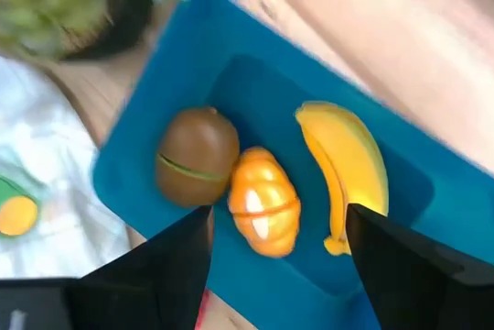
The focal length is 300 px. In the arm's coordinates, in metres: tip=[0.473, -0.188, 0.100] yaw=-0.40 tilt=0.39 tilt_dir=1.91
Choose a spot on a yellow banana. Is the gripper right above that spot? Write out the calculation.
Yellow banana: at (346, 174)
Where the gripper would land: (309, 181)
Gap right in the picture ≈ 0.023 m
Gap up in the picture ≈ 0.009 m
Picture right, in the arm's axes = (cos(yaw), sin(yaw)) = (cos(-0.40), sin(-0.40)) = (0.921, -0.389)
Picture up, in the arm's axes = (-sin(yaw), cos(yaw)) = (0.389, 0.921)
Move = gap right × picture right + gap up × picture up = 0.023 × (0.921, -0.389) + 0.009 × (0.389, 0.921) = (0.025, -0.001) m
New position = tip + move = (0.473, -0.188) + (0.025, -0.001) = (0.498, -0.189) m
Length of the move = √(0.025² + (-0.001)²) = 0.025 m
Lined up (within 0.02 m)? 0.025 ≥ 0.02, so no
